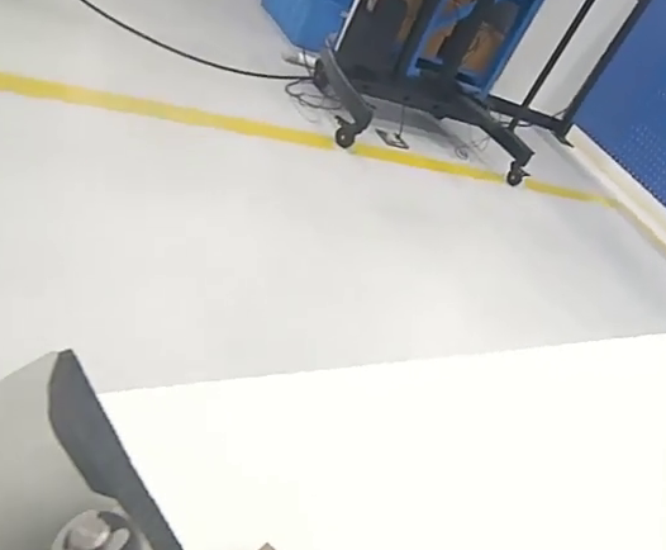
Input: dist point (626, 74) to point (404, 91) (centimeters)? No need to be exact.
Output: 187 cm
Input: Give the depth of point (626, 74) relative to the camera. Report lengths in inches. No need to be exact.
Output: 144 in
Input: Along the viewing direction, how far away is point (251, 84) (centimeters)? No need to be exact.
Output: 244 cm
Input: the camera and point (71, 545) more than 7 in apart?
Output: nope
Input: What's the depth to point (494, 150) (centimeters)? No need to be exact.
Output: 318 cm
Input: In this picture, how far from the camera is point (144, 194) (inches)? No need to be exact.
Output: 63 in
